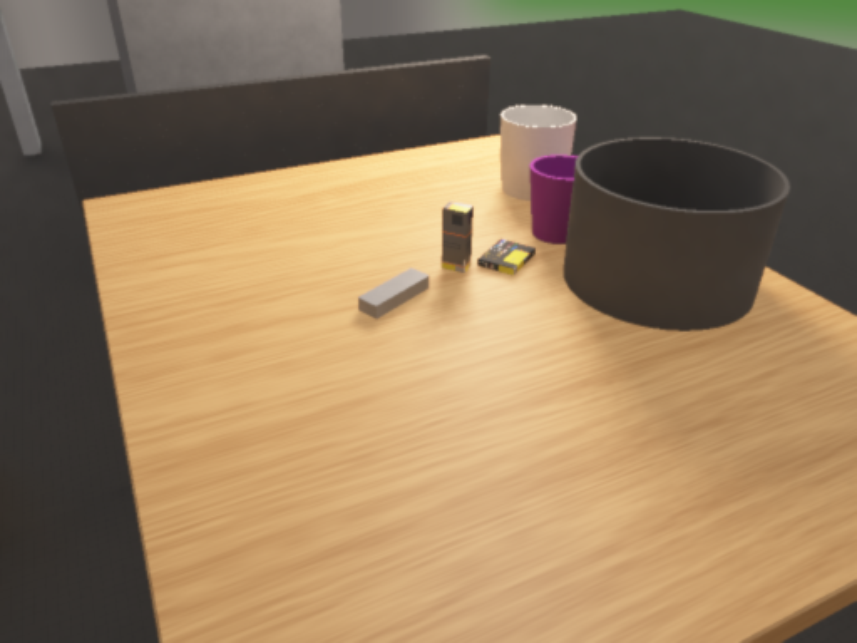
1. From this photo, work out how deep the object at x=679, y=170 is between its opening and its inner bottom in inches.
5.1 inches
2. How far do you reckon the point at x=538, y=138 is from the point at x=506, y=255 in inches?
8.1 inches
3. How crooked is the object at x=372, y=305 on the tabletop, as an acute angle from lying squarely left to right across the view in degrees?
50 degrees
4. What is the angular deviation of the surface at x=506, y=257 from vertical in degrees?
89 degrees
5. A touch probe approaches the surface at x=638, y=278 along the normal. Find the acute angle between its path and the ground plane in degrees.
0 degrees
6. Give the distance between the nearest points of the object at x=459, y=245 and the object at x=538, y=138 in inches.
8.3 inches
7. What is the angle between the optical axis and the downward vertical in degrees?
57 degrees
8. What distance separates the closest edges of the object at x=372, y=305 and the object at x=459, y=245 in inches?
1.8 inches
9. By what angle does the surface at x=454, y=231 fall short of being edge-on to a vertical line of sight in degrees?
0 degrees
